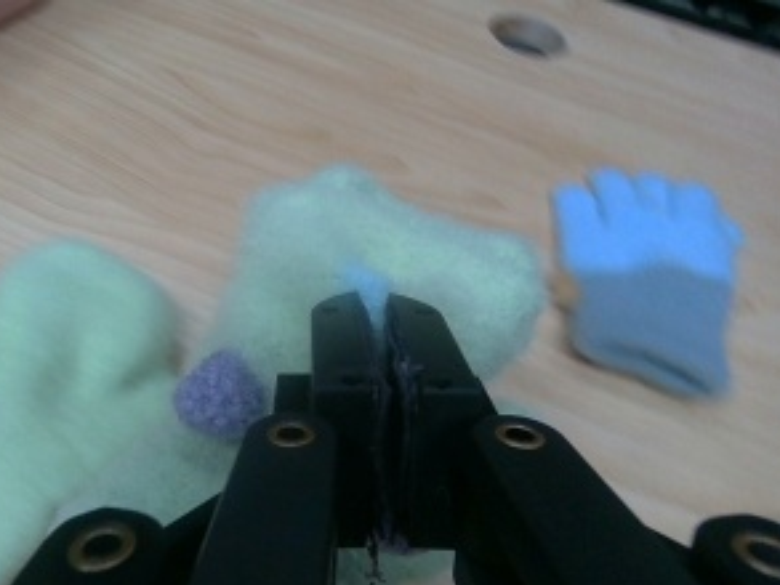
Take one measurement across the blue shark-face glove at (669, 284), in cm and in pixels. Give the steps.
Real size ~ 6.7 cm
Endpoints: (571, 275), (733, 290)
Size in pixels = sqrt((733 - 571)**2 + (290 - 275)**2) = 163 px
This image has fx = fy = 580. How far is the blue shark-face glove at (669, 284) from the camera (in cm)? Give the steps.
Distance from the camera = focal length * real size / size in pixels = 580 * 6.7 / 163 = 23.8 cm
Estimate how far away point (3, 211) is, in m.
0.241
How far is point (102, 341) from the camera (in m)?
0.183
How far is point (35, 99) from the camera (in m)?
0.283
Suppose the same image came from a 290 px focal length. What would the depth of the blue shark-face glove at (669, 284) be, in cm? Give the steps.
Distance from the camera = focal length * real size / size in pixels = 290 * 6.7 / 163 = 11.9 cm
